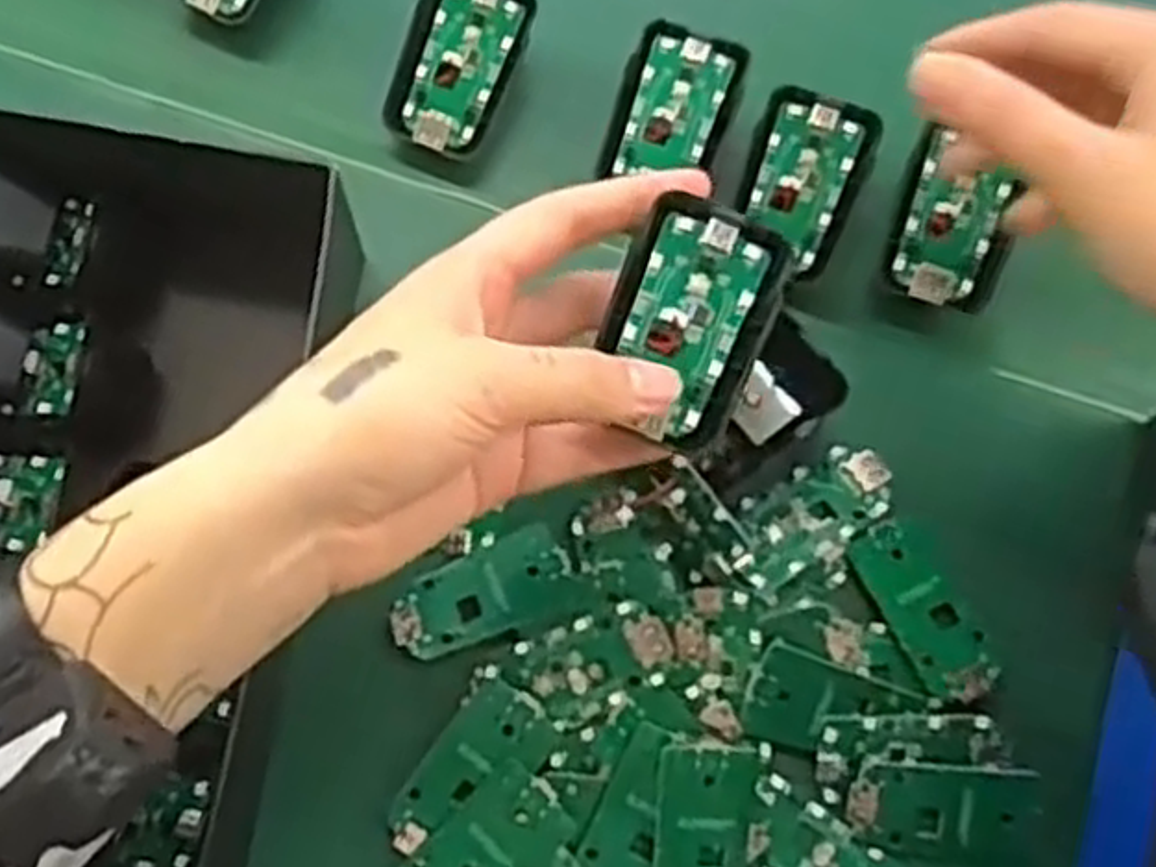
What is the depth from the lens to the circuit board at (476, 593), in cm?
43.9
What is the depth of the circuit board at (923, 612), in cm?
43.5
